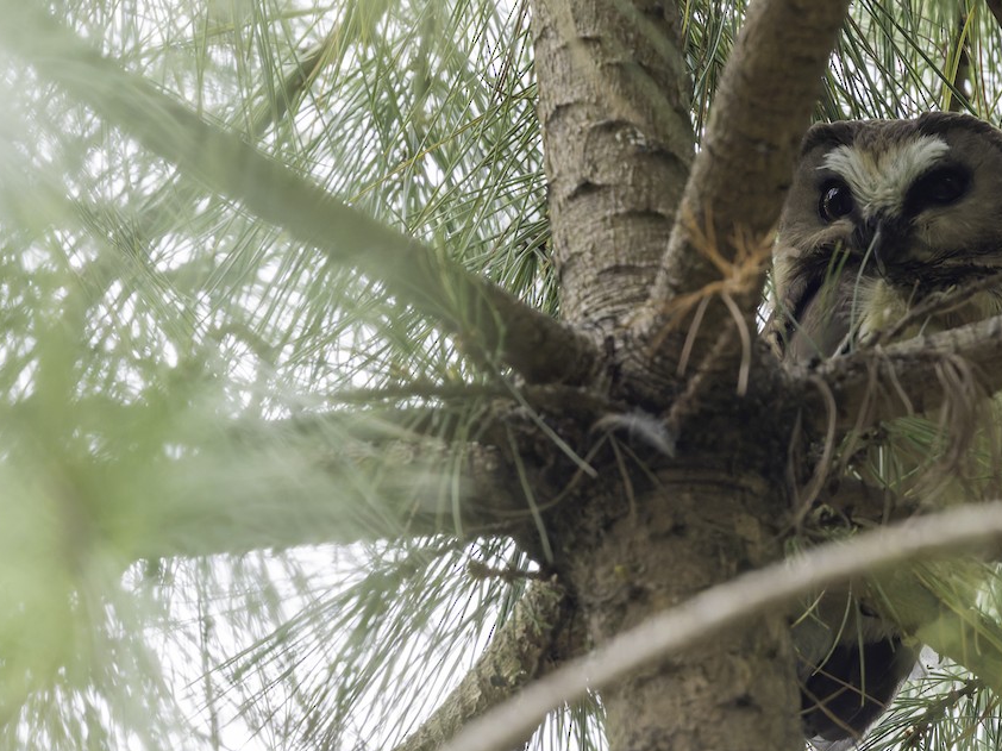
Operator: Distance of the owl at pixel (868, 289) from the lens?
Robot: Somewhere near 54.3 centimeters.
